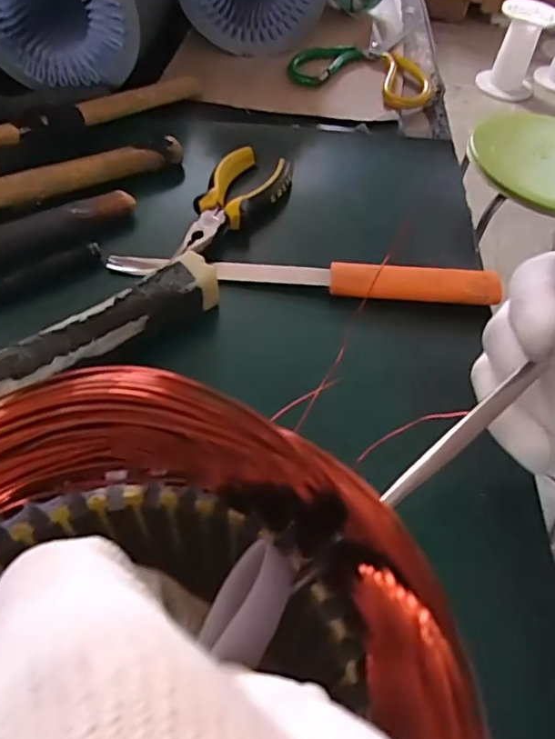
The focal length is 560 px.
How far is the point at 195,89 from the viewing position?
0.52m

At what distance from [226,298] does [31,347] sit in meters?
0.12

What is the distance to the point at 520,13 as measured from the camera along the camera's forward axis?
6.697ft

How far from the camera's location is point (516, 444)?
7.55 inches

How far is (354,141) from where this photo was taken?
49.5 cm

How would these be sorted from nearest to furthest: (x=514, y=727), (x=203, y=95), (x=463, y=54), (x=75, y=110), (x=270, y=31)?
(x=514, y=727)
(x=75, y=110)
(x=203, y=95)
(x=270, y=31)
(x=463, y=54)

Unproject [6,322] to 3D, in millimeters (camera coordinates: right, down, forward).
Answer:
(-171, -32, 364)

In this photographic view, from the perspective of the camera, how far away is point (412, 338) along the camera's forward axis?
1.189 ft

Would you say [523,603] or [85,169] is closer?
[523,603]

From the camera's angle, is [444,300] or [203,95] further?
[203,95]

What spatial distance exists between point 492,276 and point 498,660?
0.756 feet

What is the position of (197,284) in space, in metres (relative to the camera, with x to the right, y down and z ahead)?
(-0.048, -0.054, 0.345)

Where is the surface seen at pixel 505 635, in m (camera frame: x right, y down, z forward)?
(0.105, 0.120, 0.262)

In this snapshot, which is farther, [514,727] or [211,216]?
[211,216]

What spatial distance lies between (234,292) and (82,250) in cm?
10.7

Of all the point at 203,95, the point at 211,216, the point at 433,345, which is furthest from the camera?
the point at 203,95

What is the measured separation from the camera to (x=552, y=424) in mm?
182

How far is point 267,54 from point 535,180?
2.347ft

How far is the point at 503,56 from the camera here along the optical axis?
2244 mm

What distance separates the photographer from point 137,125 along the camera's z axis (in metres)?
0.49

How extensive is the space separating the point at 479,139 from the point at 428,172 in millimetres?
976

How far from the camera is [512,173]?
3.541ft

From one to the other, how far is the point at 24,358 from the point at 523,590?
277mm
